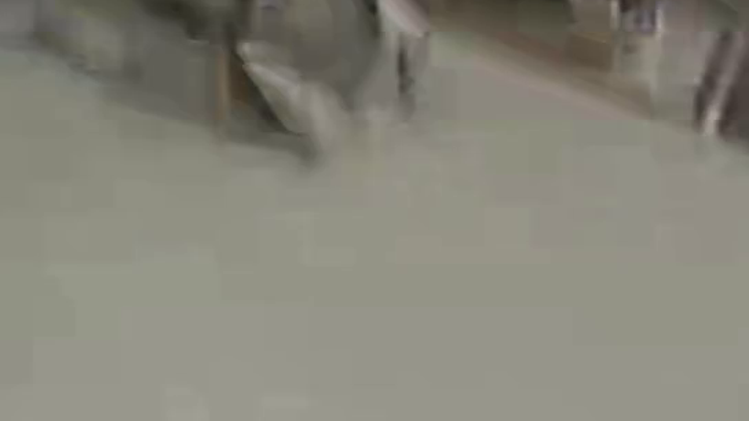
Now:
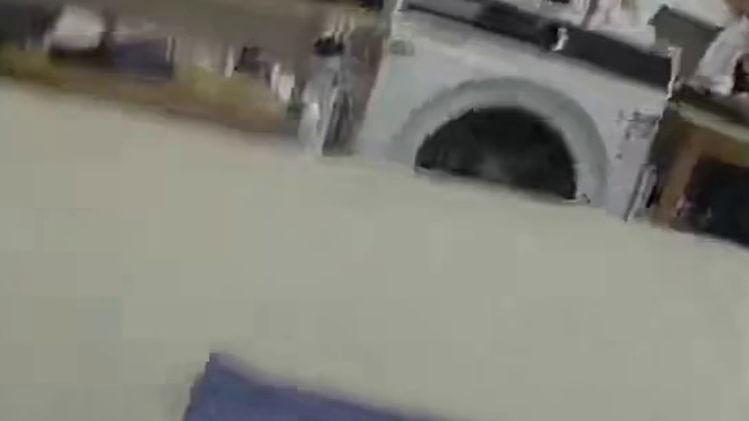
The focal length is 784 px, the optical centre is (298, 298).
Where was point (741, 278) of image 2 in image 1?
out of view
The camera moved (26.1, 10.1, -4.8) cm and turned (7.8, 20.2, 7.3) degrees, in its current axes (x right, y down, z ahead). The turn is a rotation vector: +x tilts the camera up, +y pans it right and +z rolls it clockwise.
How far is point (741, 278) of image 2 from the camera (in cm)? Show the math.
Same point in image 1: out of view, so can't triangulate
Depth ≈ 104.2 cm
